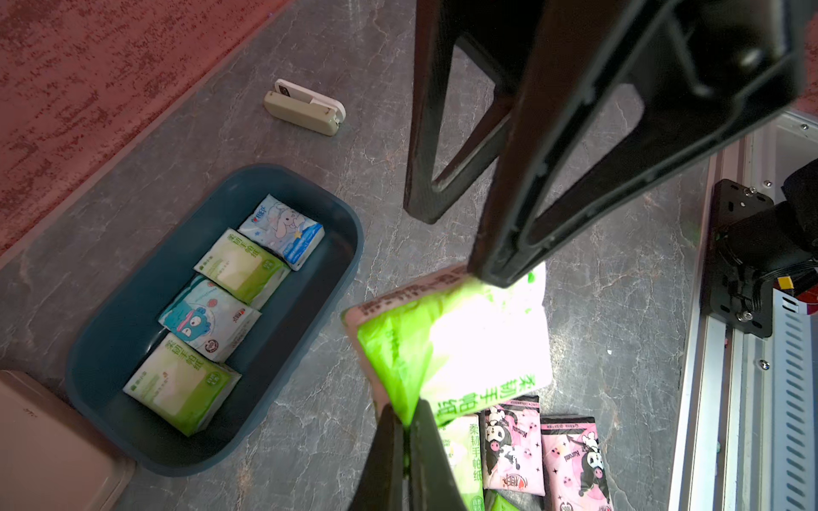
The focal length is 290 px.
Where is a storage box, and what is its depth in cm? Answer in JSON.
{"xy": [318, 283], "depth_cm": 32.3}
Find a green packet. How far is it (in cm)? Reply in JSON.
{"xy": [451, 344], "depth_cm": 8.6}
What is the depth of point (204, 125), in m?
0.40
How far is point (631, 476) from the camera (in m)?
0.28
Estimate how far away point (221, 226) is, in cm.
31.0
